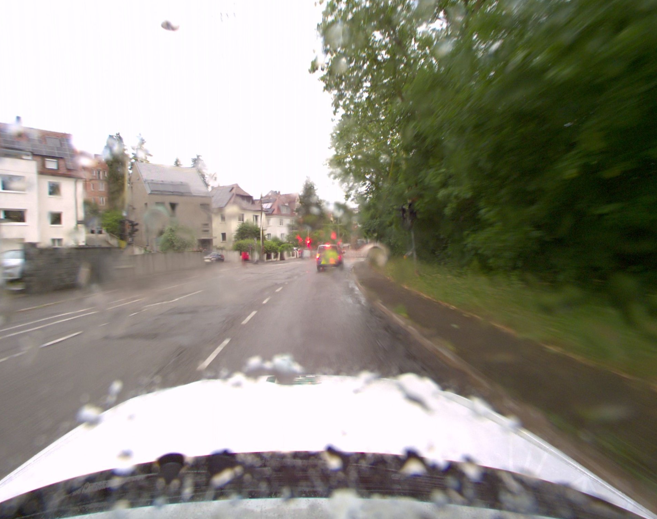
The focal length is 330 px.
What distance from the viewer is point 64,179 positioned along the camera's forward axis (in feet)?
102

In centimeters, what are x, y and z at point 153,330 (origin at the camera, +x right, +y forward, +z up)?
(-348, 624, -139)

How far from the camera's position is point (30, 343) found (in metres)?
5.30

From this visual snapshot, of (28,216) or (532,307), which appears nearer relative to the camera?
(532,307)

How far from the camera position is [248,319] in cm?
727

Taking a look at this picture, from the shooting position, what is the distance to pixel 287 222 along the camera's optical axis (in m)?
71.0

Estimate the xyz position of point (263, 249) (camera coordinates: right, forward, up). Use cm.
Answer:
(-825, 4071, 129)

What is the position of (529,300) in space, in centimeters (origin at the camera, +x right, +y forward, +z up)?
(358, 654, -71)

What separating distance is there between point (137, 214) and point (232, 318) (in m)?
37.6

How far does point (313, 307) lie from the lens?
8.90 metres

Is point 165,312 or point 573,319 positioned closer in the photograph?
point 573,319

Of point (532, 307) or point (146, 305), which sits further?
point (146, 305)

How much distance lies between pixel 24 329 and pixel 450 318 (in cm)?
869

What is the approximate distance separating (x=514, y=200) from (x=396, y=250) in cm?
1488

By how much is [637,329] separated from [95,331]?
8327 mm

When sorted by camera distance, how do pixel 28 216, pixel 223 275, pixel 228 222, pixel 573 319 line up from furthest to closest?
1. pixel 228 222
2. pixel 28 216
3. pixel 223 275
4. pixel 573 319

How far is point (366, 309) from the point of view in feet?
27.8

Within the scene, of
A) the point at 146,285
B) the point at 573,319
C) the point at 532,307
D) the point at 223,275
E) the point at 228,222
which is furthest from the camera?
the point at 228,222

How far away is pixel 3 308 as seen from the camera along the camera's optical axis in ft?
28.1

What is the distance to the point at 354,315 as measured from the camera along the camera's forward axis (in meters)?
7.80

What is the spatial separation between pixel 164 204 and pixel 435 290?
36248 millimetres

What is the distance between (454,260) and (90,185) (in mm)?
73117

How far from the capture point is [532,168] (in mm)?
6767
